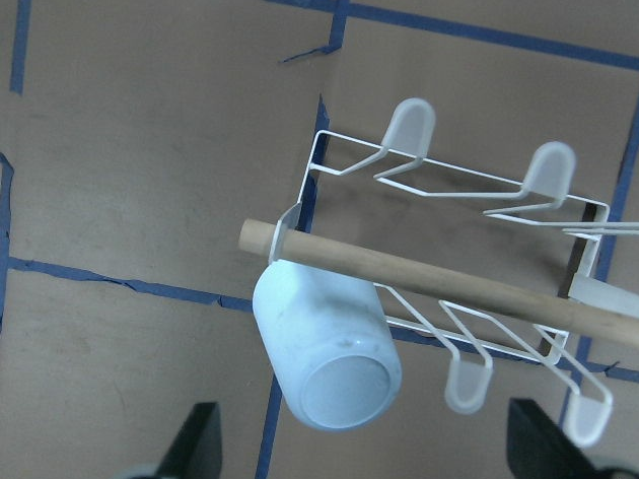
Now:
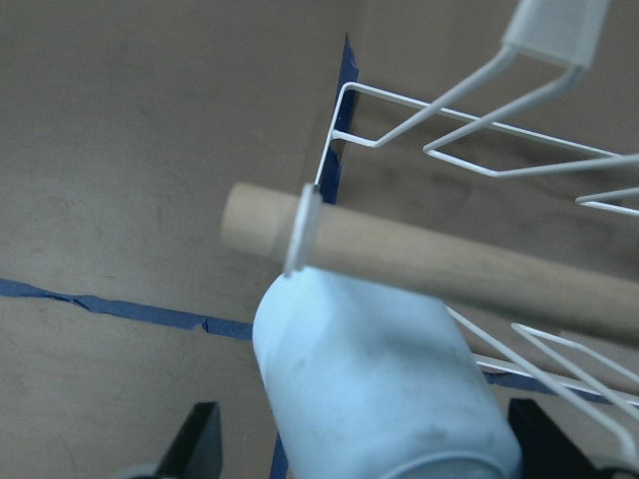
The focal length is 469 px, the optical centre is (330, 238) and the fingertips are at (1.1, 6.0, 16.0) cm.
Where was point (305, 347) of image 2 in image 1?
[283, 305]
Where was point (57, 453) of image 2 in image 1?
[111, 395]
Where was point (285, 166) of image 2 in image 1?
[277, 187]
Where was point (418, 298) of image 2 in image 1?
[350, 278]
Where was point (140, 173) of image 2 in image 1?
[173, 191]
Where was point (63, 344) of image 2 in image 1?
[116, 315]
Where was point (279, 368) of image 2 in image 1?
[268, 317]
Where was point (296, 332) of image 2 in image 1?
[279, 297]
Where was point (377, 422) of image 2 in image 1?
[318, 339]
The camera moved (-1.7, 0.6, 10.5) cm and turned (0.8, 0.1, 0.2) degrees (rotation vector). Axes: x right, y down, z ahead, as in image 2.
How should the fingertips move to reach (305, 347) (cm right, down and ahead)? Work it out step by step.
In image 1: (283, 305)
Lens distortion: small
Without the rotation = (283, 305) rotated by (-0.8, -0.1, -0.2) degrees = (282, 312)
Disparity in y = 312 - 347 = -35 px
Pixels from centre = 312 - 238 = 74 px
Depth = (focal length * move down - pixels from centre * move ahead) / disparity = (469 * 0.6 - 74 * 10.5) / (-35) = (281.4 - 777) / (-35) = -495.6 / (-35) = 14.2 cm
Right of the camera = (x - centre x) * depth / focal length = (305 - 330) * 14.2 / 469 = -0.8 cm
Down from the camera = (y - centre y) * depth / focal length = (347 - 238) * 14.2 / 469 = 3.3 cm
Offset = (right, down, depth) - fingertips = (-0.8, 3.3, 14.2) - (1.1, 6.0, 16.0) = (-1.9, -2.7, -1.8) cm
Between the fingers? no
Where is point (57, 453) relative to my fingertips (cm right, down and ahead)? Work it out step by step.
In image 1: (111, 395)
Lens distortion: small
Without the rotation = (111, 395) rotated by (-0.8, -0.1, -0.2) degrees = (110, 403)
Disparity in x = 110 - 57 = 53 px
Pixels from centre = 110 - 330 = -220 px
Depth = (focal length * move right - pixels from centre * move ahead) / disparity = (469 * (-1.7) - (-220) * 10.5) / 53 = (-797.3 - (-2310)) / 53 = 1512.7 / 53 = 28.5 cm
Right of the camera = (x - centre x) * depth / focal length = (57 - 330) * 28.5 / 469 = -16.6 cm
Down from the camera = (y - centre y) * depth / focal length = (453 - 238) * 28.5 / 469 = 13.1 cm
Offset = (right, down, depth) - fingertips = (-16.6, 13.1, 28.5) - (1.1, 6.0, 16.0) = (-17.7, 7.1, 12.5) cm
Between the fingers? no
